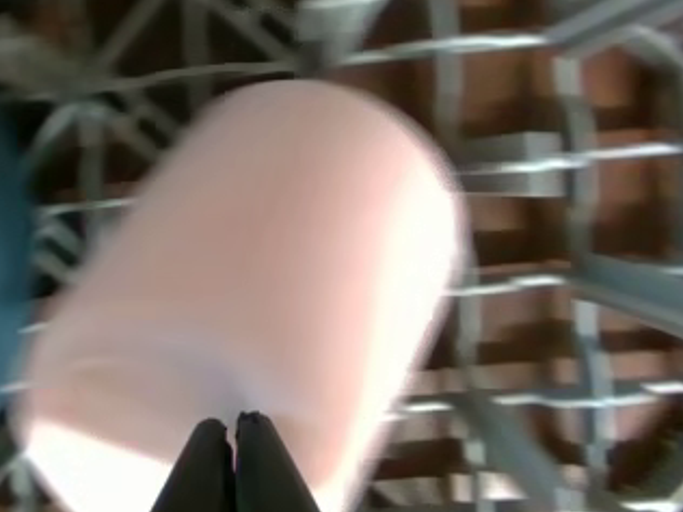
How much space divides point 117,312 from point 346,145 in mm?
59

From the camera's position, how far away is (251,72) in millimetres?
218

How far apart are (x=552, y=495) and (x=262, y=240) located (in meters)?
0.087

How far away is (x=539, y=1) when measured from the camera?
0.240m

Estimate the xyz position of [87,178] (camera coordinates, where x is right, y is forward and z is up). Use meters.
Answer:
(-0.082, 0.217, 0.025)

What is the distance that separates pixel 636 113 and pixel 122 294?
0.639 feet

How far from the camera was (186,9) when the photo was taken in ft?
0.709

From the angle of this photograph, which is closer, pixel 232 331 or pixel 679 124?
pixel 232 331

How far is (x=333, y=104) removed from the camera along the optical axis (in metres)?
0.153

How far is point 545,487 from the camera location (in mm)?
167

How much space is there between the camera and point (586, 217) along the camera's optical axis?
251mm

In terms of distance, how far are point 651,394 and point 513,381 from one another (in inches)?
1.60

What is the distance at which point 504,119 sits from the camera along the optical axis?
0.806ft

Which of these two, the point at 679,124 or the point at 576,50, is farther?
the point at 679,124

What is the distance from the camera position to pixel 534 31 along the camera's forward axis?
0.232 meters

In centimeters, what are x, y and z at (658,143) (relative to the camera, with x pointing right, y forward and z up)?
(9.8, 23.9, 3.6)

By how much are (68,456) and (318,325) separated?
0.049 m

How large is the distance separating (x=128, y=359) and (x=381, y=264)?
0.169 ft

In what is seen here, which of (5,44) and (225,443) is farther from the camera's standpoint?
(5,44)

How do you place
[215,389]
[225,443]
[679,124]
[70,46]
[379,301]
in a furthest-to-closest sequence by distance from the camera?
[679,124] > [70,46] > [379,301] > [215,389] > [225,443]

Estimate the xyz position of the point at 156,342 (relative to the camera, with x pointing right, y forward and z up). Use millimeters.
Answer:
(-31, 116, -15)

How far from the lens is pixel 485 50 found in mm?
240

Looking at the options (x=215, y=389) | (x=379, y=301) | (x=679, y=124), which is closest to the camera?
(x=215, y=389)
